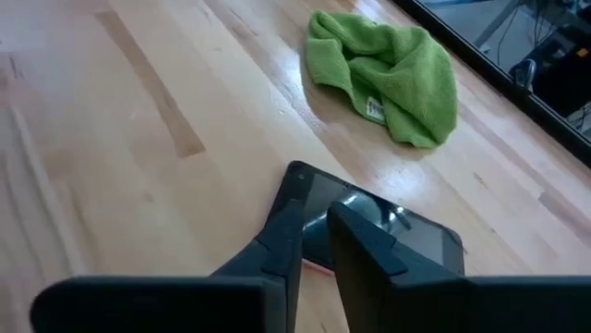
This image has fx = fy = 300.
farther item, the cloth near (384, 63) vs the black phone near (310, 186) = cloth
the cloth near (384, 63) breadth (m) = 0.093
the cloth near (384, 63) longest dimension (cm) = 14.6
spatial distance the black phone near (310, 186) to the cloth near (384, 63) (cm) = 17.2
